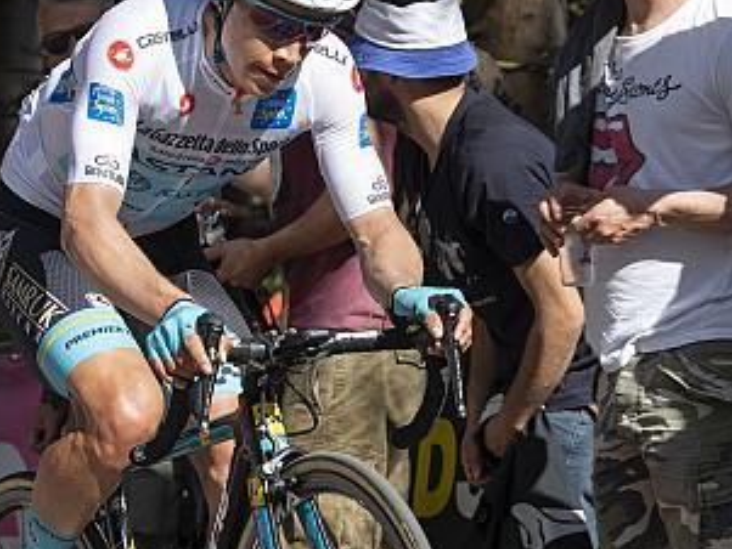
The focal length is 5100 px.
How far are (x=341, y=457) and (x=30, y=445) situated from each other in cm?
763

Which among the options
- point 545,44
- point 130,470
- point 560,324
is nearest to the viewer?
point 130,470

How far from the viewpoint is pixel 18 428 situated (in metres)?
17.4

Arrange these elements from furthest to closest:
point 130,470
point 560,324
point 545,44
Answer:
point 545,44, point 560,324, point 130,470

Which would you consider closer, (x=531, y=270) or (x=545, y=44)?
(x=531, y=270)

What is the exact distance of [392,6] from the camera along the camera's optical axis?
1287 centimetres

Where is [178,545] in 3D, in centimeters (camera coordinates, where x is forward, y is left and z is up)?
(1118, 41, -59)

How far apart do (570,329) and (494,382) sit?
0.50 metres

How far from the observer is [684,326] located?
11737 mm

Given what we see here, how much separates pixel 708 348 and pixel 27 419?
19.4 ft

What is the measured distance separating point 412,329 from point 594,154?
8.50 feet

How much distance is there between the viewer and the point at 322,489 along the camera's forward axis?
31.4 ft

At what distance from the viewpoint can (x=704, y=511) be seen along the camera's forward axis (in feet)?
38.1

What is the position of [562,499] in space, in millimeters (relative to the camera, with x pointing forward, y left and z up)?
(12963, -501, -572)

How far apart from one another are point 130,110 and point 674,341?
175cm

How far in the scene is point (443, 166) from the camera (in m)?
12.9

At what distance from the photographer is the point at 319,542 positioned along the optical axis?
9441 millimetres

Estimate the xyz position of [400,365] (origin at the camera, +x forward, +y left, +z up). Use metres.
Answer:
(13.91, -0.09, -0.25)

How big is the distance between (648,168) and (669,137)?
10 centimetres

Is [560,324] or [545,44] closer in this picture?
[560,324]

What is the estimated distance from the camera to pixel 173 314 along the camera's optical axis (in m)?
9.39

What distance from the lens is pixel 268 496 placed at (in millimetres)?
9727

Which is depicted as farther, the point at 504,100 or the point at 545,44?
the point at 545,44
